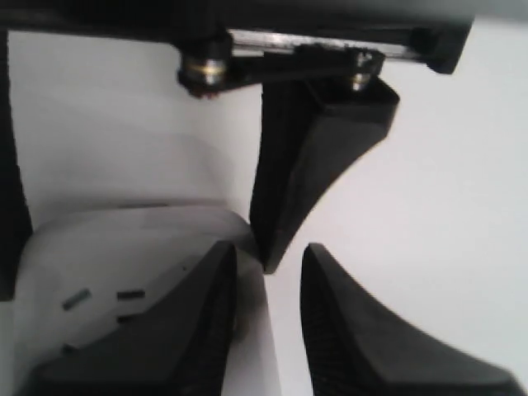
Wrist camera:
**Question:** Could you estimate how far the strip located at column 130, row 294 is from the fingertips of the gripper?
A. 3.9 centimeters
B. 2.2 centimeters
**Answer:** A. 3.9 centimeters

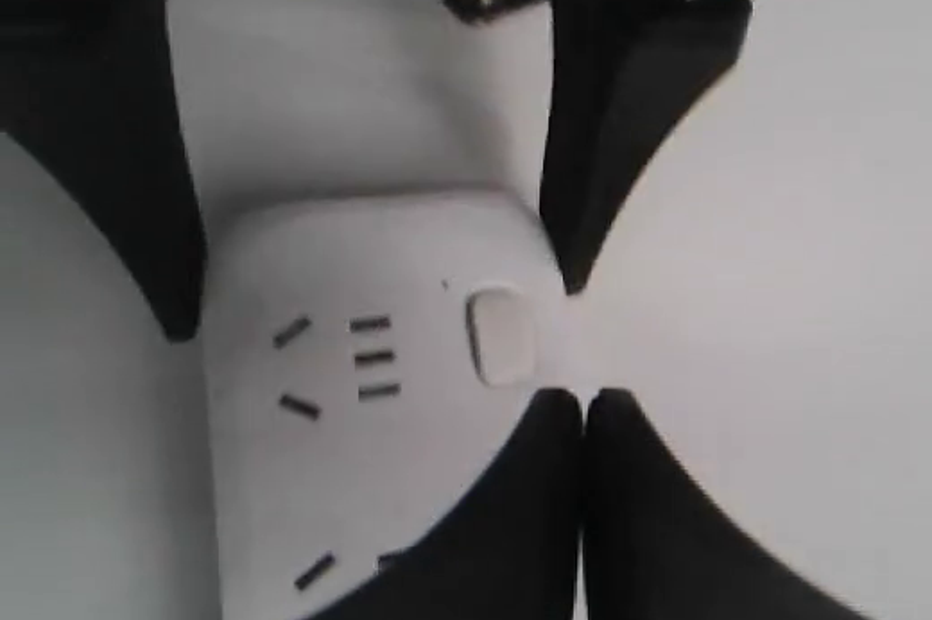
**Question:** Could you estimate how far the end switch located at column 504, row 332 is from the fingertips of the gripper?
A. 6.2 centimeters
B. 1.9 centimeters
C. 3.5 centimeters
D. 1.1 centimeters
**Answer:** A. 6.2 centimeters

